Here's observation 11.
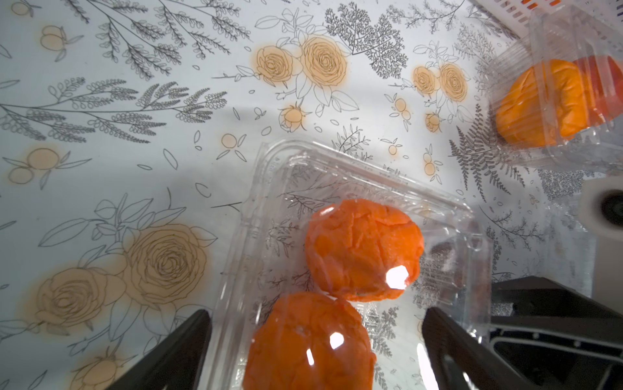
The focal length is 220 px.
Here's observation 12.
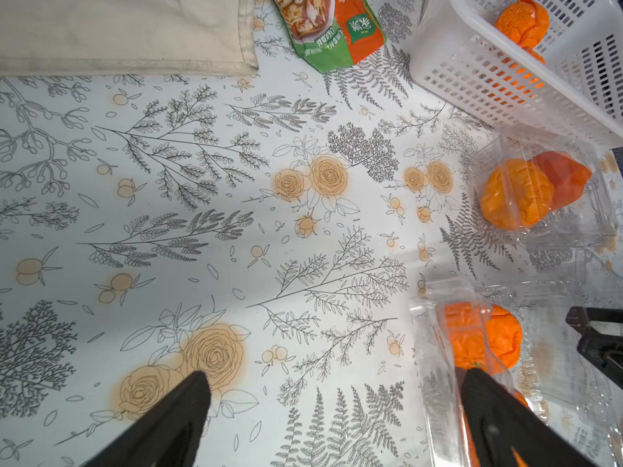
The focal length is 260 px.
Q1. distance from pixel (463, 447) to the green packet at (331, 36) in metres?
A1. 0.398 meters

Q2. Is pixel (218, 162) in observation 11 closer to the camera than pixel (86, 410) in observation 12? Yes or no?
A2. yes

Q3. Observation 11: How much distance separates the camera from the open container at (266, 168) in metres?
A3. 0.151 meters

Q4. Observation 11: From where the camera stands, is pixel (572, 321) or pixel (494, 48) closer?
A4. pixel (572, 321)

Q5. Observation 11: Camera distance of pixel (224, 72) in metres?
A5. 0.148 meters

